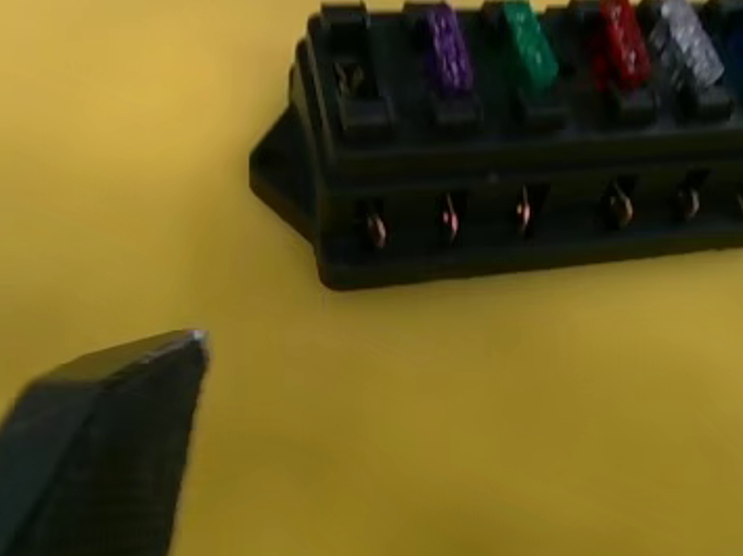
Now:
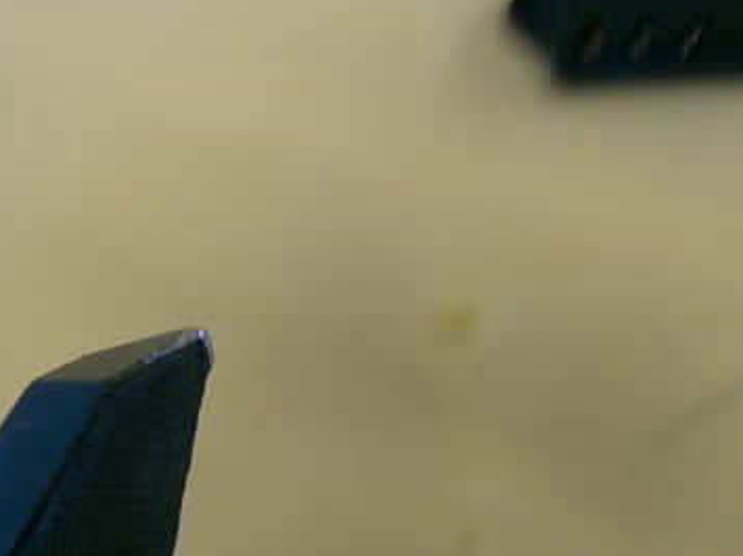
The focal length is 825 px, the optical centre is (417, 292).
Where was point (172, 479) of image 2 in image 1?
on the gripper
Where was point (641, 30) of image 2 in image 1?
[451, 202]
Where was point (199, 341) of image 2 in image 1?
on the gripper
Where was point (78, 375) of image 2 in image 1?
on the gripper
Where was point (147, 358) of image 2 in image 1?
on the gripper
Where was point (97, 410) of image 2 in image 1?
on the gripper
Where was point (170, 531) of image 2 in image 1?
on the gripper
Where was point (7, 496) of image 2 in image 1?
on the gripper
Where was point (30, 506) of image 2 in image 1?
on the gripper
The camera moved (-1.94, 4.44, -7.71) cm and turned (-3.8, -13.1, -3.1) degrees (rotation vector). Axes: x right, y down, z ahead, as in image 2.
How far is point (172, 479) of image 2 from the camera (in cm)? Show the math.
Match in image 1: it moves with the camera, so can't triangulate
Estimated depth: about 8.8 cm
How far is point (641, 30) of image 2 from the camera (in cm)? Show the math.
Match in image 1: (451, 202)
Lens distortion: small
With the camera's turn undone = (451, 202) rotated by (3.8, 13.1, 3.1) degrees = (653, 149)
Disparity in y = 149 - 30 = 119 px
Pixels from centre = 149 - 292 = -143 px
Depth = (focal length * move down - pixels from centre * move ahead) / disparity = (825 * 4.44 - (-143) * (-7.71)) / 119 = (3663 - 1102.53) / 119 = 2560.47 / 119 = 21.5 cm
